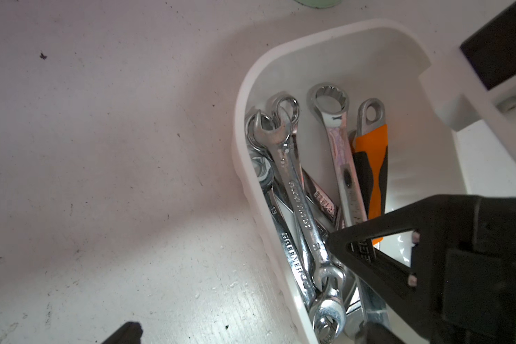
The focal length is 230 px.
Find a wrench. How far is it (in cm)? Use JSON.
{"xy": [328, 274], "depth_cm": 20.1}
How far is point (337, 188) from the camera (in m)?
0.22
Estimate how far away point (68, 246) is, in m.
0.16
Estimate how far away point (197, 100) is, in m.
0.18
